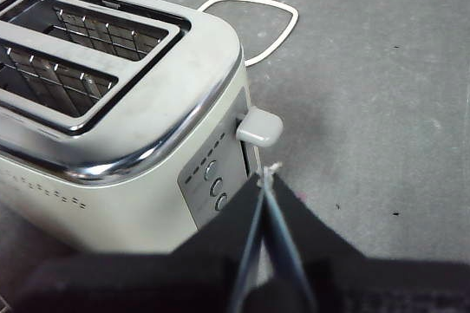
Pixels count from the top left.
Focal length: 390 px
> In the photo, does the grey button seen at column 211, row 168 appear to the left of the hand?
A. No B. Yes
B.
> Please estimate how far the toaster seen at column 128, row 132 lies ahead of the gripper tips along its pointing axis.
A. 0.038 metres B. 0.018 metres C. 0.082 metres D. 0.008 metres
C.
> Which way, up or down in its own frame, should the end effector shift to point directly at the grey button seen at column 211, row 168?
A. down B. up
A.
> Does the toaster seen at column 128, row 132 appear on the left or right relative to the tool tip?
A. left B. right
A.
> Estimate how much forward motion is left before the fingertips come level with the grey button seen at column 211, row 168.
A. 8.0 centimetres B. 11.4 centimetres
B.
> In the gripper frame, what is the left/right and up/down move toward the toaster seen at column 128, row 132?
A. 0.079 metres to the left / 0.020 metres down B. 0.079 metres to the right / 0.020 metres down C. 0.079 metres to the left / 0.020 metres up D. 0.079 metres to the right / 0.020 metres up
A.
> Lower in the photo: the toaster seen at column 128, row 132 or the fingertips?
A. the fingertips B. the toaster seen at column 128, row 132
A.
